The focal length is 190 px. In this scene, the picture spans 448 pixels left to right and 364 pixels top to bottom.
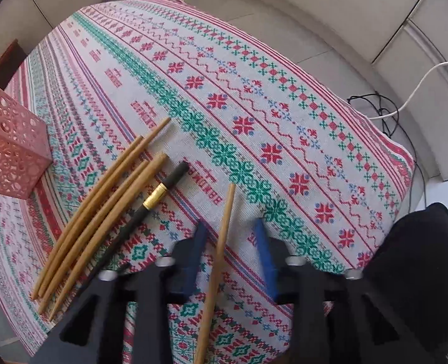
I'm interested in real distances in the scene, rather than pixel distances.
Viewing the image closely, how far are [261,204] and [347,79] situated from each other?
1.919 feet

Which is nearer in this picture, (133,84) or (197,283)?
(197,283)

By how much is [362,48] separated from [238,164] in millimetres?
579

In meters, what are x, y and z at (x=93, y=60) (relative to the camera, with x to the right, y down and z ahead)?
(-0.161, -0.146, 0.160)

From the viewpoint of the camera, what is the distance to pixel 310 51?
468mm

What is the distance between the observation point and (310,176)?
12.8cm

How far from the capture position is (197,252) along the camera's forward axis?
8.9 cm

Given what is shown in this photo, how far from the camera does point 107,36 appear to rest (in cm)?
17.0

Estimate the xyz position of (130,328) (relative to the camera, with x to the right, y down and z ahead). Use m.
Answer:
(-0.077, 0.119, 0.109)

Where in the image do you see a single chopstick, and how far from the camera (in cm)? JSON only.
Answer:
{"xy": [229, 200], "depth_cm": 12.5}

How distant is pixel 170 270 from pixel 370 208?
0.489ft

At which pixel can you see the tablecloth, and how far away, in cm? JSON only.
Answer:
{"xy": [265, 96], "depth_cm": 14.1}

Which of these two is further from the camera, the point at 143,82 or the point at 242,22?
the point at 242,22

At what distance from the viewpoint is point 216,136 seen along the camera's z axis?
0.135m

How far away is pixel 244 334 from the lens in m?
0.109

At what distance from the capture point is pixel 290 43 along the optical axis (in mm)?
474

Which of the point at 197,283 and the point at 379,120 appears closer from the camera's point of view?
the point at 197,283

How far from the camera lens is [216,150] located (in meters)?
0.134

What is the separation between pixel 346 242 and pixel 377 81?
0.586m
